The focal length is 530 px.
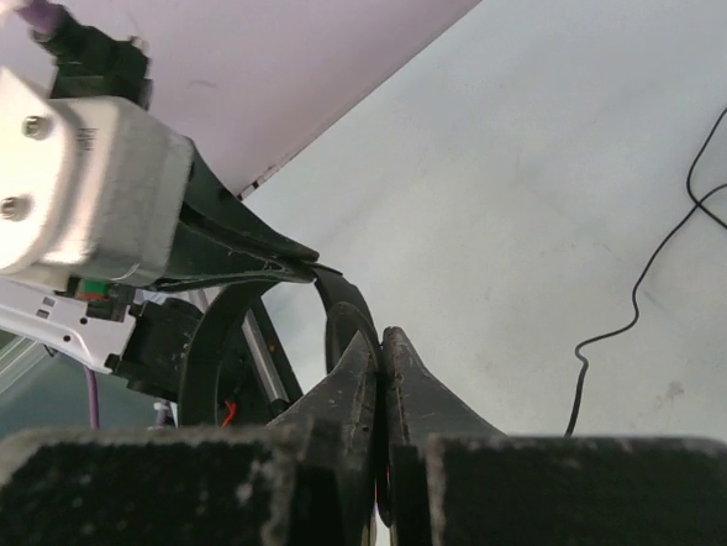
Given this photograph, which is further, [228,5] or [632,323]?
[228,5]

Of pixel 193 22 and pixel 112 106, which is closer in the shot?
pixel 112 106

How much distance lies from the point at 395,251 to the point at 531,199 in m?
0.146

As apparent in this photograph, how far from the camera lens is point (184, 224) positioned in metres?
0.198

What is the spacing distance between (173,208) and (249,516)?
116 millimetres

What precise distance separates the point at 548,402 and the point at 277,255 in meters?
0.273

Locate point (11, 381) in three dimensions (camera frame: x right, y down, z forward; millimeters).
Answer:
(-522, 160, 801)

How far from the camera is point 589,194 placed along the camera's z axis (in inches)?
18.82

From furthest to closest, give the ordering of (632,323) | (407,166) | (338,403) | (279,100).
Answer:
(279,100) → (407,166) → (632,323) → (338,403)

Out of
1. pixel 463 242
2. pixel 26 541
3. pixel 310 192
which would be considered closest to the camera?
pixel 26 541

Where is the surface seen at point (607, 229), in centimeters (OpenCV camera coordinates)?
(21.3, -3.8, 45.5)

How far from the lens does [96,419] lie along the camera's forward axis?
663mm

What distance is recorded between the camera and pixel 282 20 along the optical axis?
2.157 ft

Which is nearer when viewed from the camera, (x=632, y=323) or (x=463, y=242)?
(x=632, y=323)

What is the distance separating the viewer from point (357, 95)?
2.459 feet

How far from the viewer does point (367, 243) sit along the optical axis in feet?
1.906

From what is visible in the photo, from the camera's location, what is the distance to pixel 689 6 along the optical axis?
51.1 cm

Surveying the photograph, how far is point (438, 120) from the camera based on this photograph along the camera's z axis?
0.608 m

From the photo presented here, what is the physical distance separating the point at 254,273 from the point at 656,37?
49.4 centimetres

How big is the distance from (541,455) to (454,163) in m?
0.560

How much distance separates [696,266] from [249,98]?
1.842 feet

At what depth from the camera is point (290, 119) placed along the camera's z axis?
0.756 meters

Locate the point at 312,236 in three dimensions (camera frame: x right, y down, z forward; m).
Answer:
(-0.059, -0.043, 0.627)
